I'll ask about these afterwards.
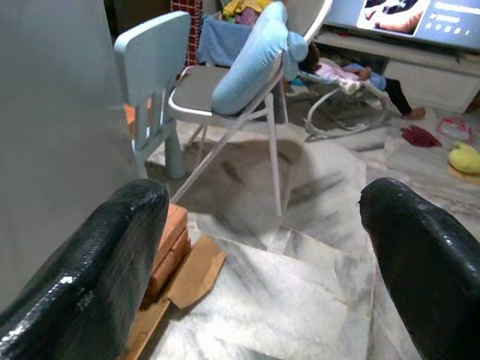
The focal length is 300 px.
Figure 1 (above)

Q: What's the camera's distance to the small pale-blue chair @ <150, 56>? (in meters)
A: approx. 0.804m
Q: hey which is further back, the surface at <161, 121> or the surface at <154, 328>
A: the surface at <161, 121>
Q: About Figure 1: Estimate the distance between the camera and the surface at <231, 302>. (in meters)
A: approx. 0.902m
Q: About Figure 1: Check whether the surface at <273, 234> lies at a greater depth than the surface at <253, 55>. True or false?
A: true
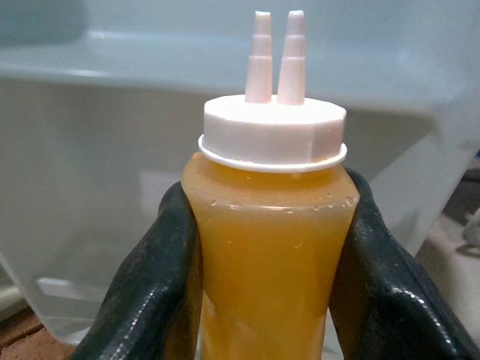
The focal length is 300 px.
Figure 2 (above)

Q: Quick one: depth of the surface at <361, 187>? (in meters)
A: approx. 0.076m
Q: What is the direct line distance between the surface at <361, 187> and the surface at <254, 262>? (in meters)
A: approx. 0.034m
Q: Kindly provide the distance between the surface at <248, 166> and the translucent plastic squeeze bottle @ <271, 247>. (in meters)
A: approx. 0.017m
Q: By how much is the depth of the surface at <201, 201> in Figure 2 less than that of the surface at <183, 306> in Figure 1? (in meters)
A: 0.769m
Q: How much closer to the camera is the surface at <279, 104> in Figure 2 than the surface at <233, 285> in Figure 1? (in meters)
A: 0.872m
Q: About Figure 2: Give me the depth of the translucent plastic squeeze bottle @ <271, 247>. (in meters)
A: approx. 0.062m
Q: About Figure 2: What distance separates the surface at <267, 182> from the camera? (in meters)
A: approx. 0.063m
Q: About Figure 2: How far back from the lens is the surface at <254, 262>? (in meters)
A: approx. 0.064m
